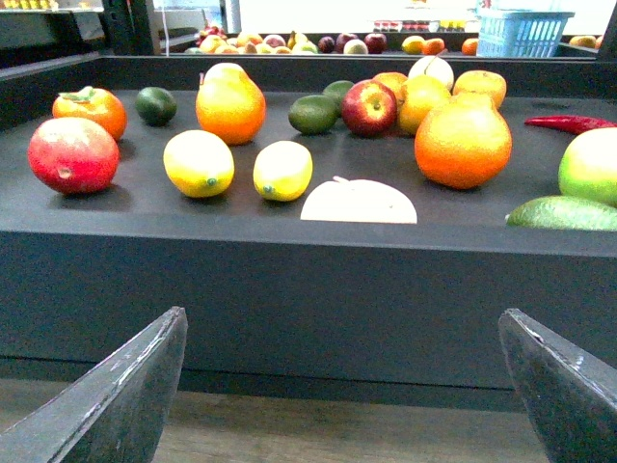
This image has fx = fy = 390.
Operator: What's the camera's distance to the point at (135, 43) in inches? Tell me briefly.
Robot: Estimated at 41.8 inches.
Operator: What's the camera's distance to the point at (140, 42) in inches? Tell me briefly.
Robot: Estimated at 41.9 inches.
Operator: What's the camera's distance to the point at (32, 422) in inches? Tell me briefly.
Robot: Estimated at 2.4 inches.
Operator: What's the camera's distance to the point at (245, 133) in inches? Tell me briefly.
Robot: Estimated at 20.9 inches.
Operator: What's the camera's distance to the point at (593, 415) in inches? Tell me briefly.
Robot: Estimated at 2.8 inches.
